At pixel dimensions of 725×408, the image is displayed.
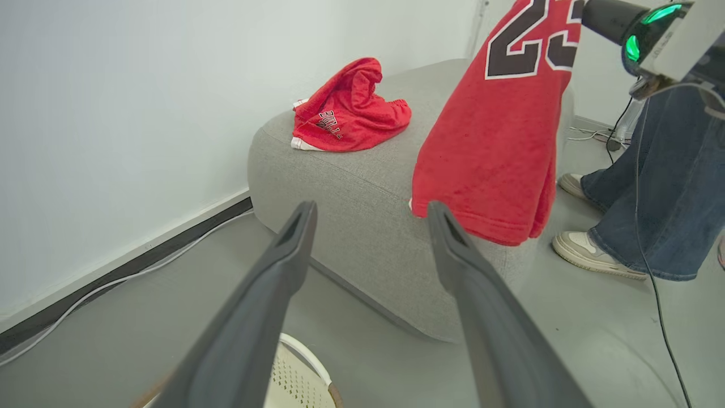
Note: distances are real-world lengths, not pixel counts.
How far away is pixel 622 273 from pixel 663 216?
0.210 metres

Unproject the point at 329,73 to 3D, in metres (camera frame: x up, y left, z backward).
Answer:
(0.362, 0.093, -0.812)

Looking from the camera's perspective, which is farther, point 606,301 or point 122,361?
point 606,301

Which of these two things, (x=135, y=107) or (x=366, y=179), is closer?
(x=366, y=179)

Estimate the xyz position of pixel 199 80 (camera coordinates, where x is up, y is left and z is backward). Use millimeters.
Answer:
(227, 317, -532)

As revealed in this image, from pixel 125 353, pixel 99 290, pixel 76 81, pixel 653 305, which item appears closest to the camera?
pixel 76 81

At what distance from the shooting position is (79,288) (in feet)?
1.580

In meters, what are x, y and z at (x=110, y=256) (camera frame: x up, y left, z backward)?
(-0.119, 0.490, -0.519)

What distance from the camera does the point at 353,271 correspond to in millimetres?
457

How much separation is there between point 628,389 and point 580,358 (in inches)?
3.25

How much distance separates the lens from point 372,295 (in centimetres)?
45.7

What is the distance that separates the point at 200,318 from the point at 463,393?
478 millimetres

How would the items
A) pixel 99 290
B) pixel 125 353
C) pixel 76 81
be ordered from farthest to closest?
pixel 99 290 > pixel 125 353 > pixel 76 81

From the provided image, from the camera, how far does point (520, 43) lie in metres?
0.224

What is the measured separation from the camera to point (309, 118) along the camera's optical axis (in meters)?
0.463

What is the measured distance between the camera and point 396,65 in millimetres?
1097

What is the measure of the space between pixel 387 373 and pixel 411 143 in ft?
1.252

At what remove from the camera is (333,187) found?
420 mm

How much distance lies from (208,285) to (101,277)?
19.7 centimetres

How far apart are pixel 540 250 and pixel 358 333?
0.520 meters

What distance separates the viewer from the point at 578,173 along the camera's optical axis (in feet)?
3.356

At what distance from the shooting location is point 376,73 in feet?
1.376

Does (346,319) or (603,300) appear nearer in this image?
(346,319)
